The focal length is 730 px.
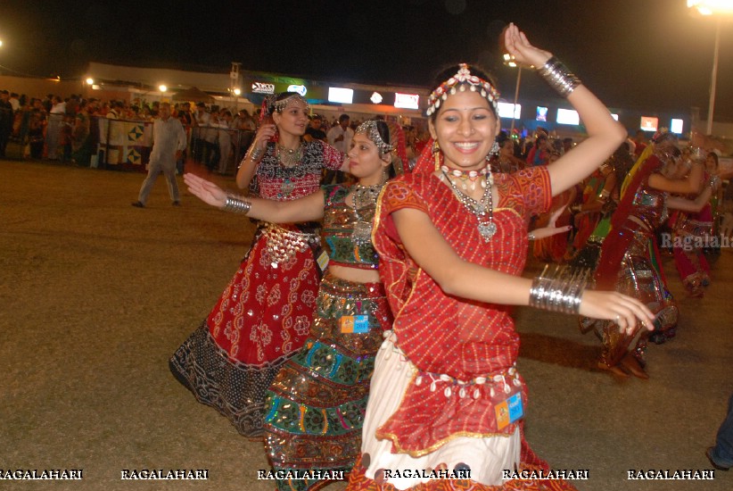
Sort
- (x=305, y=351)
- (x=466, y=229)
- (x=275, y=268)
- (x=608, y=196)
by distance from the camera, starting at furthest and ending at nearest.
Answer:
(x=608, y=196) > (x=275, y=268) > (x=305, y=351) > (x=466, y=229)

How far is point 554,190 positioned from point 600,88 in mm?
53329

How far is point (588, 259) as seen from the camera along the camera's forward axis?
6.63 metres

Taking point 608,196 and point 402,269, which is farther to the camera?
point 608,196

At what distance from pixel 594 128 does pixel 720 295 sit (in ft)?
28.9

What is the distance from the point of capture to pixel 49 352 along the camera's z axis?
5.29 meters

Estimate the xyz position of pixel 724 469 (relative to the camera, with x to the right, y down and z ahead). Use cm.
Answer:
(210, 131, 440)

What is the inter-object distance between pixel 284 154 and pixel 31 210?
8037mm

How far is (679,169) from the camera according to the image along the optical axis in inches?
279

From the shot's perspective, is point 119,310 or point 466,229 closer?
point 466,229

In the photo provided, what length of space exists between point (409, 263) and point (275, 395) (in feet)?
4.05

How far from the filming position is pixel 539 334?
722 centimetres

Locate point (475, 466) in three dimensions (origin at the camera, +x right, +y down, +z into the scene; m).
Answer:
(0.31, 0.63, 2.13)

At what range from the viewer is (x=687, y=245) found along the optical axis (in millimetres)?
9403

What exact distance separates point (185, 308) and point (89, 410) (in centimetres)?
249

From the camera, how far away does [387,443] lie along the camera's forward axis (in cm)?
224

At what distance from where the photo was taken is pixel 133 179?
17.5 m

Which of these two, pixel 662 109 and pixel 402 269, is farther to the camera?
pixel 662 109

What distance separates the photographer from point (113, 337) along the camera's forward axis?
5.79m

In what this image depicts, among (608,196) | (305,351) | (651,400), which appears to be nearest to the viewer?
(305,351)

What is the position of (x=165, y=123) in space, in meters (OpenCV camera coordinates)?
(-3.49, -2.12, 12.60)

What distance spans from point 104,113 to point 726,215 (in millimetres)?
16132

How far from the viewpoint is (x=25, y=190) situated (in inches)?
527
